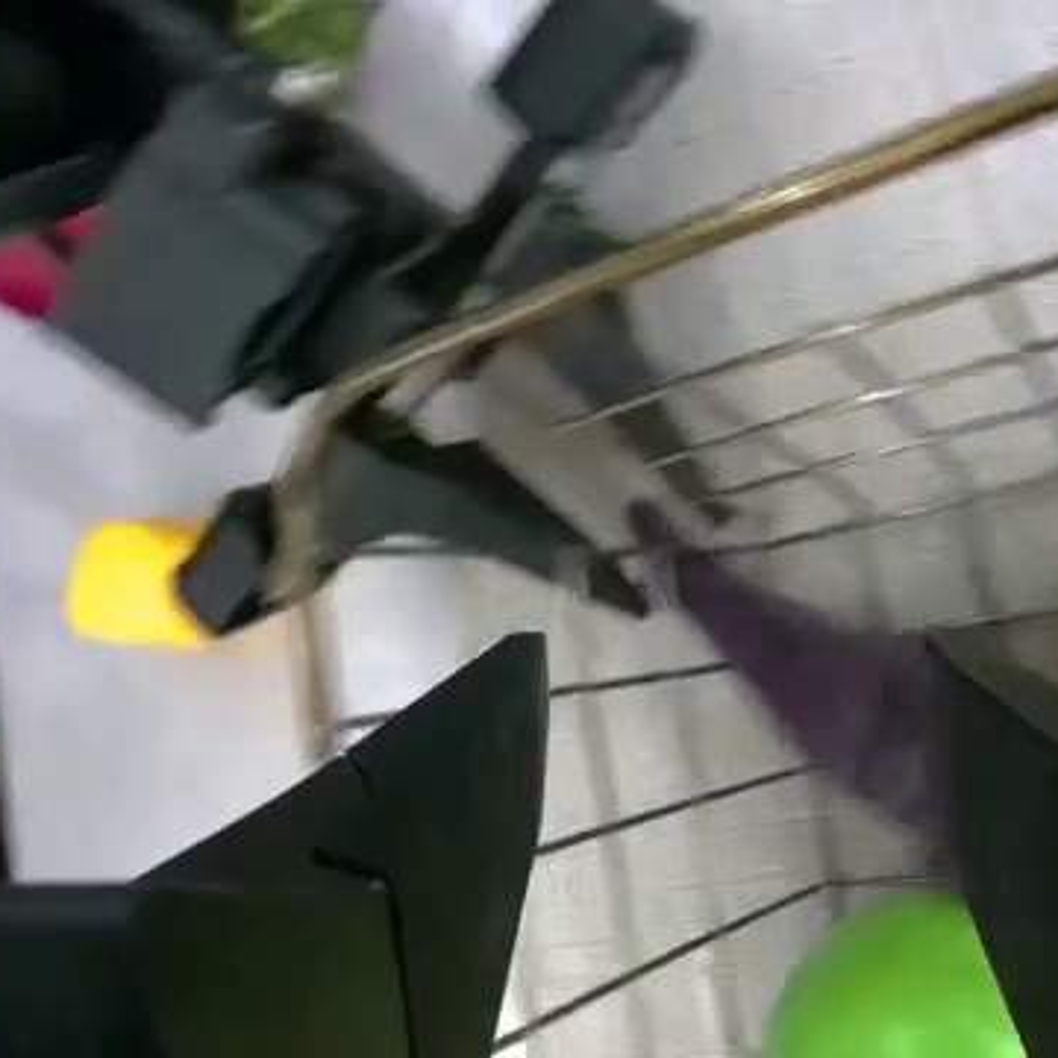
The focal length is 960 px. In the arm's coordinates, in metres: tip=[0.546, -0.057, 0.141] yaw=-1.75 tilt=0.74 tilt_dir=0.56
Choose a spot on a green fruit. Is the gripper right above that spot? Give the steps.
Green fruit: pixel (891, 994)
Going straight down, the gripper lands at: (1004, 681)
Offset right in the picture ≈ -0.007 m
Offset up in the picture ≈ -0.052 m
Picture right, in the arm's axes = (cos(yaw), sin(yaw)) = (cos(-1.75), sin(-1.75)) = (-0.178, -0.984)
Picture up, in the arm's axes = (-sin(yaw), cos(yaw)) = (0.984, -0.178)
Move = offset right × picture right + offset up × picture up = -0.007 × (-0.178, -0.984) + (-0.052) × (0.984, -0.178) = (-0.050, 0.016) m
New position = tip + move = (0.546, -0.057) + (-0.050, 0.016) = (0.496, -0.041) m
Length of the move = √((-0.050)² + 0.016²) = 0.052 m
Lined up (within 0.02 m)? 0.052 ≥ 0.02, so no
